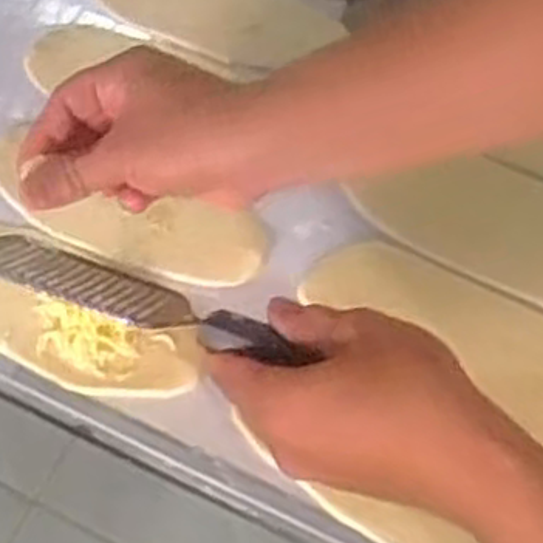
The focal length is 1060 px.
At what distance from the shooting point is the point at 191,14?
0.705 m

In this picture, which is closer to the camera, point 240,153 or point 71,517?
point 240,153

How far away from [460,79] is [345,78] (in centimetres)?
5.1

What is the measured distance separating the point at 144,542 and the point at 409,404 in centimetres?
97.0

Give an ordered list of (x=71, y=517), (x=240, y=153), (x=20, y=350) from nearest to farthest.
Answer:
(x=240, y=153) → (x=20, y=350) → (x=71, y=517)

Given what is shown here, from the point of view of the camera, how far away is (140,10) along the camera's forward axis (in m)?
0.704

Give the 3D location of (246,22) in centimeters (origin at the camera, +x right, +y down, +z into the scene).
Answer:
(-1.6, -16.8, 70.8)

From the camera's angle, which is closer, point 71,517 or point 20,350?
point 20,350

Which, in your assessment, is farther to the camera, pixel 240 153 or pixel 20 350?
pixel 20 350

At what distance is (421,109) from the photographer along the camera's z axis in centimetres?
48.4

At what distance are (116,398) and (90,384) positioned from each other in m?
0.016

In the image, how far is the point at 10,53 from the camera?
697mm

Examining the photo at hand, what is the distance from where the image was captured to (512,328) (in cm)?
59.8

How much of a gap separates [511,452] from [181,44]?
1.270 ft

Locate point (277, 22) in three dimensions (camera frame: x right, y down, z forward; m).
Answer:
(0.005, -0.168, 0.709)

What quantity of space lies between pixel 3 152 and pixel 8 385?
0.145 meters

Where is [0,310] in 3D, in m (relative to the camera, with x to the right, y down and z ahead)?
(-0.150, 0.022, 0.587)

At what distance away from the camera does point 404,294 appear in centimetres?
60.4

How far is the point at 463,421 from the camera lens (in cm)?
42.9

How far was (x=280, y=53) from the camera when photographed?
0.701m

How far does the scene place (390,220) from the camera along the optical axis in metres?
0.622

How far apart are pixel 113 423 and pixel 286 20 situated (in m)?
0.300

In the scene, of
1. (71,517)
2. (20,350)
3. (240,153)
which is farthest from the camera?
(71,517)
